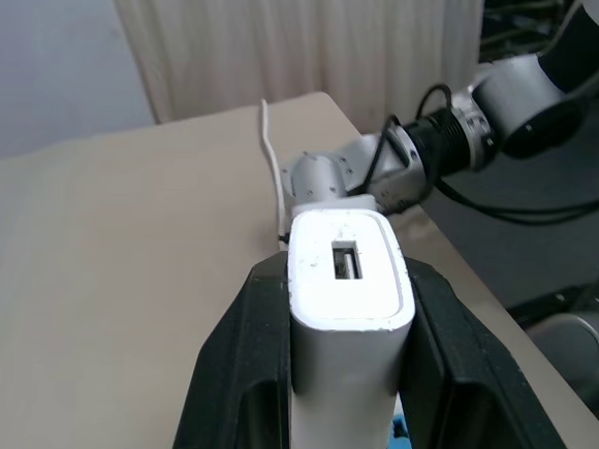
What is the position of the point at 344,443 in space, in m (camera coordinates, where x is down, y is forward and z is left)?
(0.049, 0.089, -0.010)

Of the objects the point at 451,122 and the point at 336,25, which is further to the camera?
the point at 336,25

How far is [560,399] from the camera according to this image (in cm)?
24.5

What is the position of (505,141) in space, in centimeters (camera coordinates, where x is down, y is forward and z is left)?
(-6.7, 33.2, -16.8)

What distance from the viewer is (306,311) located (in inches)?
2.79

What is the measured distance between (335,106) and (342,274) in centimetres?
62.7

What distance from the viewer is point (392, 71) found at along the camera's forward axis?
141.9cm

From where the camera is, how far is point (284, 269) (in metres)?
0.084

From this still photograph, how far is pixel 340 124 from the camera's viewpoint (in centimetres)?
61.6

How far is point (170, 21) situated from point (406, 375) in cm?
129.6

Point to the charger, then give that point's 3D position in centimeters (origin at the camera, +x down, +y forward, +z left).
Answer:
[348,296], at (1.3, 7.3, -0.9)

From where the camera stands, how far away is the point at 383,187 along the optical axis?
33.9 centimetres

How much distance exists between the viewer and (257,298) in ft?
0.243

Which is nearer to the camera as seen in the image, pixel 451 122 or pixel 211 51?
pixel 451 122

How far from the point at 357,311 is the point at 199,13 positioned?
50.78 inches

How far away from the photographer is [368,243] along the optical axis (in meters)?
0.086

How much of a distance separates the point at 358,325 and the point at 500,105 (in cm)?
32.4

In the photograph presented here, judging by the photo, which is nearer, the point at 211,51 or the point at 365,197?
the point at 365,197
